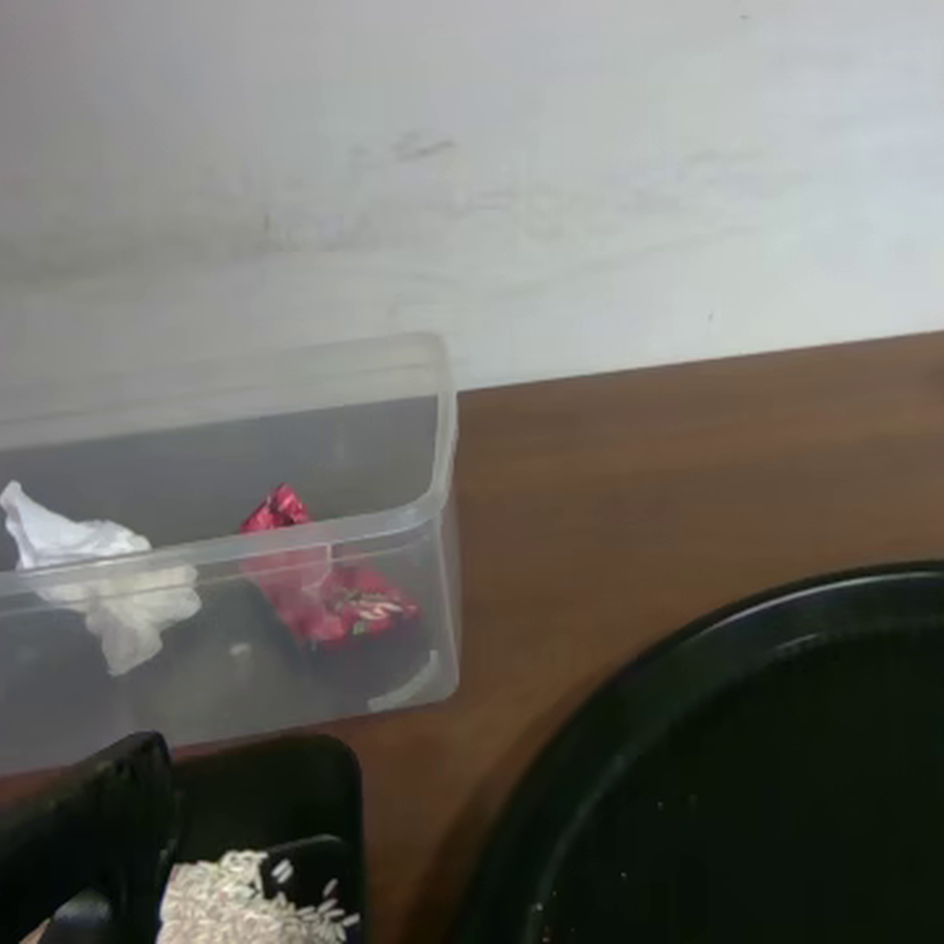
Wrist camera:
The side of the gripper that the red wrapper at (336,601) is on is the left.
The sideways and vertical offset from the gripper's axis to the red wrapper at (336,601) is 92 mm left and 101 mm down.
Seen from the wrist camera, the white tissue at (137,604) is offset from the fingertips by 156 mm left.
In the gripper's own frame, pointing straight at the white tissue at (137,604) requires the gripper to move down.
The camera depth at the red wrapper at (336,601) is 301 mm.
